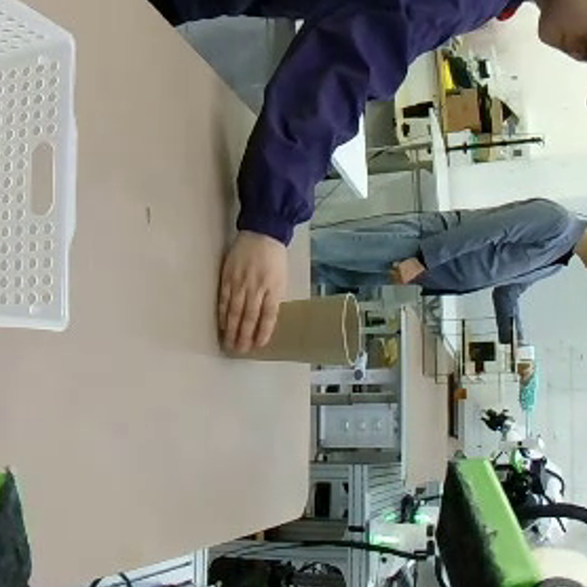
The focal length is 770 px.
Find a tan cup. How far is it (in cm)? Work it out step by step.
Location: (319, 330)
Endpoints: (300, 300), (300, 362)
Apparent span = 362 − 300 = 62 px
Real span ≈ 7.6 cm
Distance from the camera = focal length × real span ÷ apparent span = 770 × 7.6 ÷ 62 = 94.4 cm
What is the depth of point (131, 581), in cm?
94.9
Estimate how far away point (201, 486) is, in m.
0.83
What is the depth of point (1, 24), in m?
0.49
